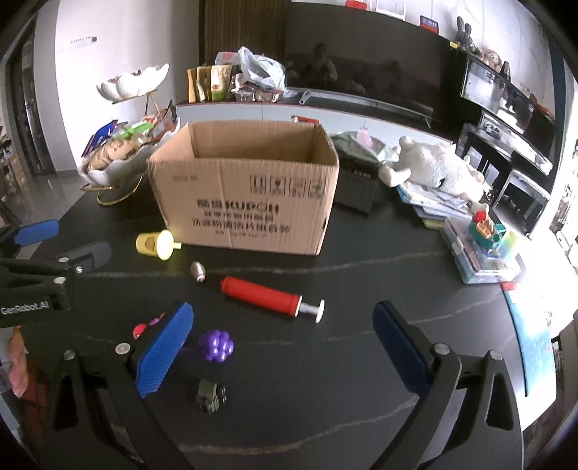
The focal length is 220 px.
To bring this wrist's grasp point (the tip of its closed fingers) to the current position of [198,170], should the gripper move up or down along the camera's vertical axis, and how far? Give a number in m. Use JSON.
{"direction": "up", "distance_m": 0.111}

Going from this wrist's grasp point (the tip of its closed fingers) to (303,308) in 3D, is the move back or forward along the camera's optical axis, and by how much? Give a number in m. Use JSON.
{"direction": "forward", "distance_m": 0.125}

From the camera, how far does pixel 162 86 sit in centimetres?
217.5

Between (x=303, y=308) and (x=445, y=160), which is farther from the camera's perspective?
(x=445, y=160)

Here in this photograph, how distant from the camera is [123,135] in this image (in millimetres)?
350

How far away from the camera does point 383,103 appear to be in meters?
1.278

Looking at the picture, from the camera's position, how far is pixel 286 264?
1.043 feet

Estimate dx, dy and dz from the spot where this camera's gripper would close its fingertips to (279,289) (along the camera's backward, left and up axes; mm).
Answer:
(-160, 6, -34)

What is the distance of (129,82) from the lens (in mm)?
310

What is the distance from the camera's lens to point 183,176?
0.237 m

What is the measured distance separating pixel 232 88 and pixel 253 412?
5.308 feet

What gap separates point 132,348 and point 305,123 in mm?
354

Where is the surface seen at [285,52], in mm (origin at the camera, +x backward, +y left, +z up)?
(-1136, -17, 1257)

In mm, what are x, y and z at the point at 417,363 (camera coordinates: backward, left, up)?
(-60, -49, -46)

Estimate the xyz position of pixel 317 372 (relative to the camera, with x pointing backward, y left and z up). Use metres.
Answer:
(-0.212, -0.038, -0.151)

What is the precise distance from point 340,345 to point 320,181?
19.1 centimetres

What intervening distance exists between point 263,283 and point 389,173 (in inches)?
13.12

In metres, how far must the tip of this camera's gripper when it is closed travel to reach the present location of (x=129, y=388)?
0.099

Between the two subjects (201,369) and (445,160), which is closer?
(201,369)

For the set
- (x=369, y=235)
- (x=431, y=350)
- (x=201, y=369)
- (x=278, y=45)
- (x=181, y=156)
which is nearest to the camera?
(x=431, y=350)

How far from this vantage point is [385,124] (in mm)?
1149

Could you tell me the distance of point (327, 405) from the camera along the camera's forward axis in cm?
18.4

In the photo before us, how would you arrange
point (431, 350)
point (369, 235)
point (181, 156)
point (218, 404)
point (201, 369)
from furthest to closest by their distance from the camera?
point (369, 235) > point (181, 156) > point (201, 369) > point (218, 404) > point (431, 350)

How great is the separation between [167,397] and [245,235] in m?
0.237

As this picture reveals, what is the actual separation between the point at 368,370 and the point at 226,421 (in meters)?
0.168

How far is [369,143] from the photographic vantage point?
43.5cm

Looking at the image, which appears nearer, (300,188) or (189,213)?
(300,188)
